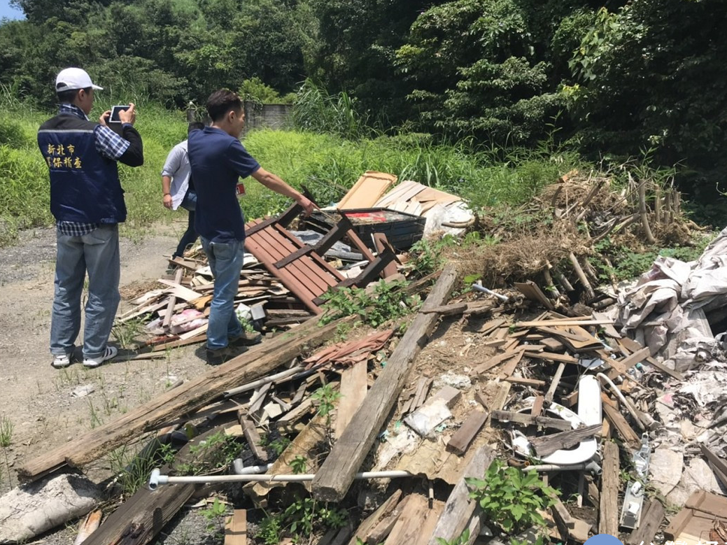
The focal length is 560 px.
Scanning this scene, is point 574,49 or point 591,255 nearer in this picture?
point 591,255

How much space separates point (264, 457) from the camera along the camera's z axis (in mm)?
3560

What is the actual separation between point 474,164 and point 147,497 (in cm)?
879

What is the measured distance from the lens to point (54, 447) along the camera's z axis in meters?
3.89

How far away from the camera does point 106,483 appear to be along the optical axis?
3.56m

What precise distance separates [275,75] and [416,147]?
22801 millimetres

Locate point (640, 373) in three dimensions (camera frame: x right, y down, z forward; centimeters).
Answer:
(214, 78, 427)

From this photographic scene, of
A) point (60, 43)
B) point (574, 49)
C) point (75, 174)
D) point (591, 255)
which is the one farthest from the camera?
point (60, 43)

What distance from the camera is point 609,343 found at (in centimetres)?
454

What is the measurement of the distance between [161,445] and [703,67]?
29.3ft

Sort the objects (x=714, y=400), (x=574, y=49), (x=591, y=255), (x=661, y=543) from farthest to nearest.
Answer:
(x=574, y=49) → (x=591, y=255) → (x=714, y=400) → (x=661, y=543)

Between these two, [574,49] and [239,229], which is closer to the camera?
[239,229]

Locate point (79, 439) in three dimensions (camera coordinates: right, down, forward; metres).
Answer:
(-1.70, 1.00, 3.35)

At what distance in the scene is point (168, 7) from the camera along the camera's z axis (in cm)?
4214

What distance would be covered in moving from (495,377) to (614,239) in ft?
8.93

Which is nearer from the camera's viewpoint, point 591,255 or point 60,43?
point 591,255

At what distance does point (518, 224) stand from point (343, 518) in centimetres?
379

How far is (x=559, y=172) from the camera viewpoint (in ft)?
24.6

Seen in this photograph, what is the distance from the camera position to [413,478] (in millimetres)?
3254

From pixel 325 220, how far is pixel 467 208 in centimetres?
184

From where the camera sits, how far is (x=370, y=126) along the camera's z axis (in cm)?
1615

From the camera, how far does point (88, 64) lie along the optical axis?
31.6 m

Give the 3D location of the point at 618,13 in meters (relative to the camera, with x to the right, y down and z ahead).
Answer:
(4.74, -4.81, 10.44)
